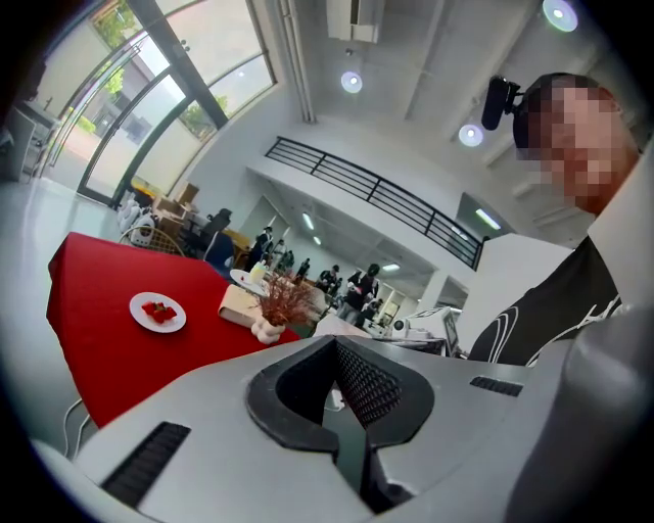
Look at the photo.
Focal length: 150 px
Can you tell how far the point at (273,289) is from the camera?
=> 1.5ft
What's the 3D distance the point at (325,198) to the point at (280,161)?
=> 5.7ft
which is nearer, the point at (447,242) or the point at (262,337)
=> the point at (262,337)
How far away from the viewer does the point at (456,216) sit?
=> 10.3ft
Between the point at (234,188) and the point at (447,242), what's the distance?
=> 17.7ft
In this picture, how far from the camera is the point at (280,161)?
=> 11.5ft
